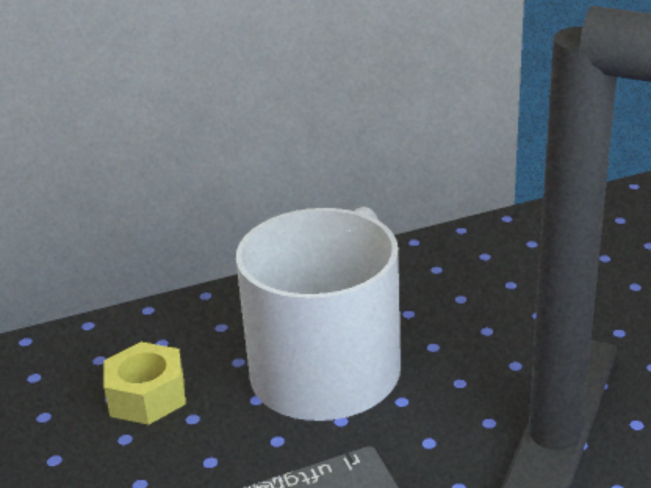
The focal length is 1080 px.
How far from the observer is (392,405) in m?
0.577

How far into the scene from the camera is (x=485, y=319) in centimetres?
63.4

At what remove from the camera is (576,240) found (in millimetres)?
456

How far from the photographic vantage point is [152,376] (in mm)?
604

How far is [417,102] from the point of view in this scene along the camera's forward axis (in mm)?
1029

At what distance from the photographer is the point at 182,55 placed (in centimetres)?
92.5
